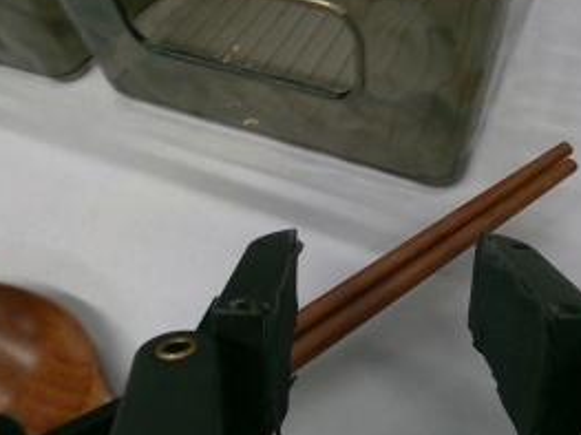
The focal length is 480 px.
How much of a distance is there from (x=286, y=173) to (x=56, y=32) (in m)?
0.115

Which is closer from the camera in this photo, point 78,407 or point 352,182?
point 78,407

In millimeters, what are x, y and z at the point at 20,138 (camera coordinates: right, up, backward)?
(-109, 32, -207)

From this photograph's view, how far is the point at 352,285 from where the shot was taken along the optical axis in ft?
0.362

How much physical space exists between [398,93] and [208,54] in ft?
0.223

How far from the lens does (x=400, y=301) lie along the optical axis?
14.1 cm

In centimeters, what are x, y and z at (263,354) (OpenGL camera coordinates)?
(-0.4, -2.0, -7.0)

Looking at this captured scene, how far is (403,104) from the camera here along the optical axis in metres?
0.137

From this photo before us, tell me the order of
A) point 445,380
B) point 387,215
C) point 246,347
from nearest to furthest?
point 246,347, point 445,380, point 387,215

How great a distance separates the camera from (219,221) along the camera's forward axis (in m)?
0.168

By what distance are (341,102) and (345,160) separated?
2.9 cm

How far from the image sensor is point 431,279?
0.143 metres

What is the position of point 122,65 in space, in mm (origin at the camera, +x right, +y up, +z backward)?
(-62, 57, -188)

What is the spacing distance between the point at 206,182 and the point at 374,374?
0.298 feet

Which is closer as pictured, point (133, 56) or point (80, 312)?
point (80, 312)

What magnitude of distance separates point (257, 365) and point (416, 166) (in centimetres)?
10.6

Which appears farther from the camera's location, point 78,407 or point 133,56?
point 133,56

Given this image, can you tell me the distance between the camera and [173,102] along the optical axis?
193mm

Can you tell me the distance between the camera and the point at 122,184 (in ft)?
0.606

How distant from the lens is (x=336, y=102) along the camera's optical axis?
0.150 metres

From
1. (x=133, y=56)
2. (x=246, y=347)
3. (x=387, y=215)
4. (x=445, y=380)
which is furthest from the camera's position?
(x=133, y=56)

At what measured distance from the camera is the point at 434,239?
0.408 ft

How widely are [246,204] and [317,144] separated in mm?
33
